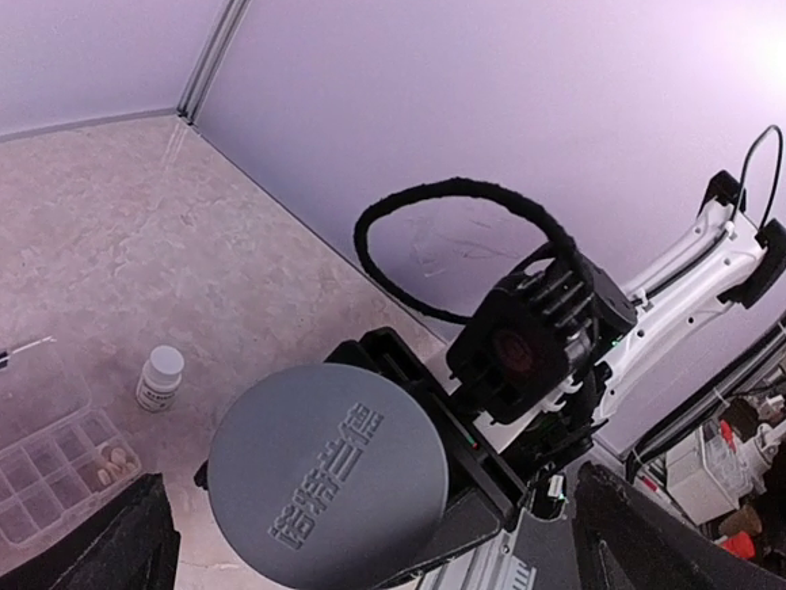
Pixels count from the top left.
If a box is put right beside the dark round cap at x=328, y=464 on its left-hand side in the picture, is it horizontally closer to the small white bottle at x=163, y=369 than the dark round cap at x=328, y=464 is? Yes
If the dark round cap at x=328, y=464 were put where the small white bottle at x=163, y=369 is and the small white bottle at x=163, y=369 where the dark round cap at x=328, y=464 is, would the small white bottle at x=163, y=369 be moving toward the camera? Yes
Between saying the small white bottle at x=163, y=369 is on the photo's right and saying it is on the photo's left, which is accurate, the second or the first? The second
